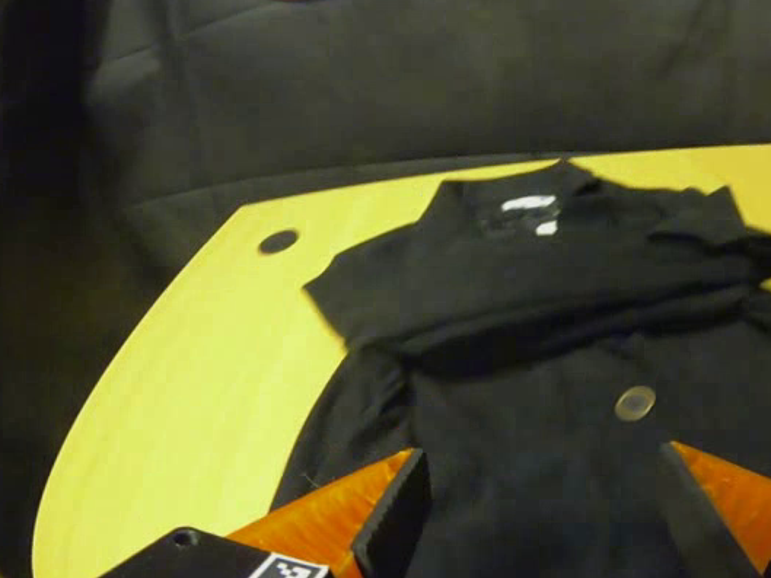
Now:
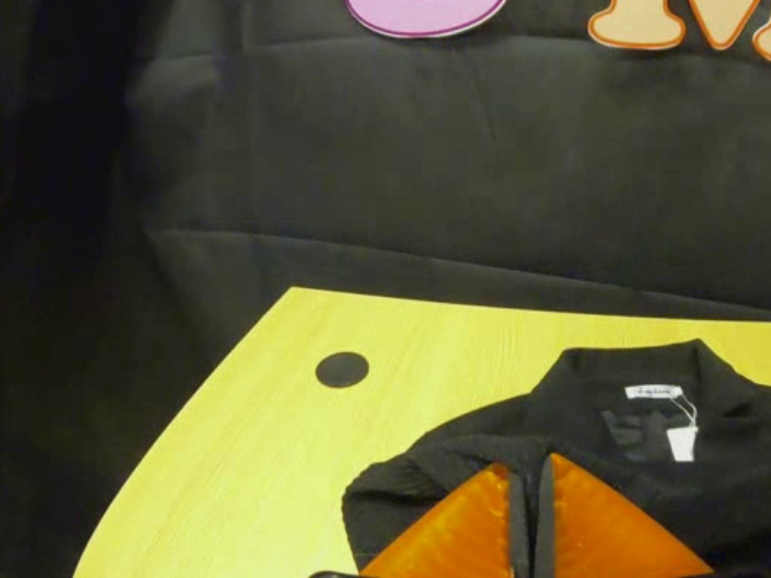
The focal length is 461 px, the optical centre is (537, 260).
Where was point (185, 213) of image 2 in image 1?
[150, 184]
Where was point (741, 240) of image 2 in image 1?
[613, 98]
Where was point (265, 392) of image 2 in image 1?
[224, 263]
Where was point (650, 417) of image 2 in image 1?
[522, 219]
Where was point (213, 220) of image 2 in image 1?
[176, 182]
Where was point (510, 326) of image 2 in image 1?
[415, 187]
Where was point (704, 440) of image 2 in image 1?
[561, 220]
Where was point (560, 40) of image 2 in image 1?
out of view
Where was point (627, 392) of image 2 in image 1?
[504, 206]
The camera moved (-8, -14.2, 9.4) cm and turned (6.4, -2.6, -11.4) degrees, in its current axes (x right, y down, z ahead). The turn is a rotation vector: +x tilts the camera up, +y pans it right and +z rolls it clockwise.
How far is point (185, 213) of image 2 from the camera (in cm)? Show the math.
Same point in image 1: (150, 184)
Lens distortion: too large to triangulate
Depth by eye ≈ 60.0 cm
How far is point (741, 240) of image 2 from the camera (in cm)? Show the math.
Same point in image 1: (613, 98)
Lens distortion: too large to triangulate
Depth by eye ≈ 56.5 cm
